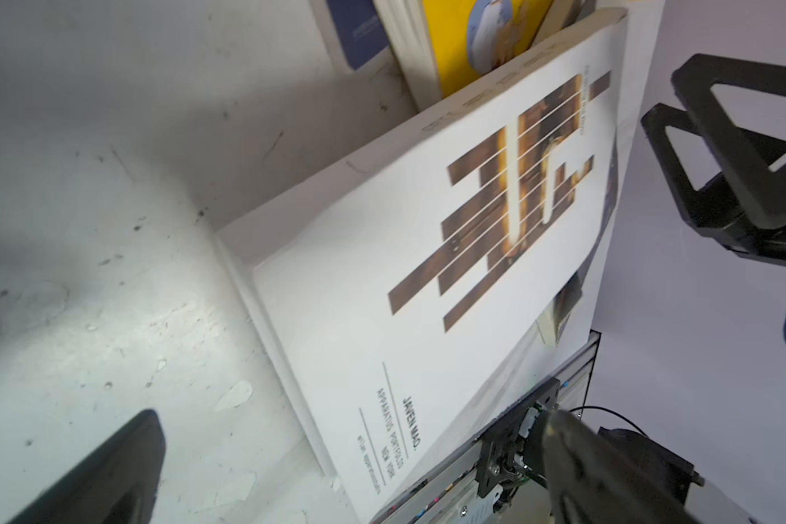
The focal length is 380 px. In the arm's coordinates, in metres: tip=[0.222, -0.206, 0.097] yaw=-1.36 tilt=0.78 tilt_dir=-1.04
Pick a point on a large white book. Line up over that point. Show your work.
Large white book: at (411, 265)
Where the gripper would land: (210, 315)
Offset right in the picture: about 0.071 m
Offset up in the picture: about 0.015 m
Picture right, in the arm's axes = (cos(yaw), sin(yaw)) = (cos(-1.36), sin(-1.36)) = (0.209, -0.978)
Picture up, in the arm's axes = (-sin(yaw), cos(yaw)) = (0.978, 0.209)
Move = offset right * picture right + offset up * picture up = 0.071 * (0.209, -0.978) + 0.015 * (0.978, 0.209) = (0.030, -0.066) m
Target = tip + move = (0.222, -0.206) + (0.030, -0.066) = (0.252, -0.272) m
Length of the move = sqrt(0.030^2 + (-0.066)^2) = 0.072 m
Lined up before the move (within 0.02 m)? 0.072 >= 0.02, so no
